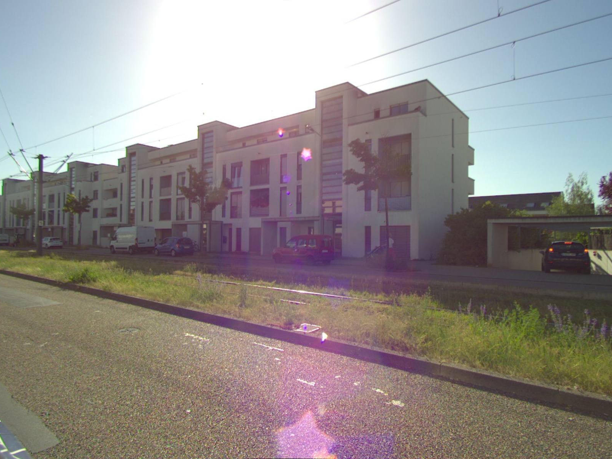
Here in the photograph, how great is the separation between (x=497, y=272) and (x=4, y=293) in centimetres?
1874

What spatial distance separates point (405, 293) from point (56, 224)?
6903 centimetres

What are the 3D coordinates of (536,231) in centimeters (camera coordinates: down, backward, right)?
(14, -2805, 1643)

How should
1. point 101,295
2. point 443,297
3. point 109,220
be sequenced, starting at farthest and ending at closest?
point 109,220 → point 443,297 → point 101,295

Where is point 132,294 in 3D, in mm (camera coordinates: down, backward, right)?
(1404, -8328, -3869)

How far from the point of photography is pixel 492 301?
9.15 m

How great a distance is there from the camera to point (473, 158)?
36.9 metres

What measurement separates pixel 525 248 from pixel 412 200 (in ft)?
26.4

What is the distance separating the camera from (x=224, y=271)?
54.4 feet

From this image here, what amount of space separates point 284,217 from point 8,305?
2563cm

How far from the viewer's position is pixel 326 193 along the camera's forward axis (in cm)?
3168

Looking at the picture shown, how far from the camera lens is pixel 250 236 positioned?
35508 millimetres

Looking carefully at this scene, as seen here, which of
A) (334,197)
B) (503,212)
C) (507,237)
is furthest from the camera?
(334,197)

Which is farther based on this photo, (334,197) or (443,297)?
(334,197)

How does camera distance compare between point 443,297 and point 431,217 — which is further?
point 431,217

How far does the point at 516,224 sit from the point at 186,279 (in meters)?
18.5

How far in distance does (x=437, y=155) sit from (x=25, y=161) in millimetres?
29241

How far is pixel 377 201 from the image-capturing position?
27.7 metres

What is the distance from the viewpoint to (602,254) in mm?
26354

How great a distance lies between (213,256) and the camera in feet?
96.1

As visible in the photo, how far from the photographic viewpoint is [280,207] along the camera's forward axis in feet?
109

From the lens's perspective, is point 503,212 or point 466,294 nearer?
point 466,294

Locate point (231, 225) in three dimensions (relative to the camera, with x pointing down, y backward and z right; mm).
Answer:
(-418, -36992, -7233)
